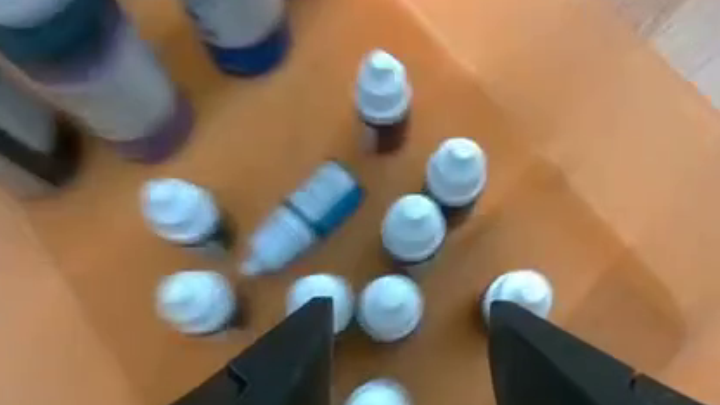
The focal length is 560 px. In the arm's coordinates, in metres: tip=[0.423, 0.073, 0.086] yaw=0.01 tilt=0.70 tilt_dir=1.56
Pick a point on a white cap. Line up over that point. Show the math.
White cap: pixel (378, 402)
Spot straight below the gripper: (398, 373)
Error right in the image: about -0.007 m
Error up in the image: about -0.011 m
Image right, in the arm's axes = (cos(yaw), sin(yaw)) = (cos(0.01), sin(0.01)) = (1.000, 0.010)
Image up, in the arm's axes = (-sin(yaw), cos(yaw)) = (-0.010, 1.000)
Move = error right * image right + error up * image up = -0.007 * (1.000, 0.010) + (-0.011) * (-0.010, 1.000) = (-0.007, -0.011) m
New position = tip + move = (0.423, 0.073) + (-0.007, -0.011) = (0.416, 0.062) m
Length of the move = sqrt((-0.007)^2 + (-0.011)^2) = 0.013 m
Lined up to begin with (within 0.02 m)? 0.013 < 0.02, so yes
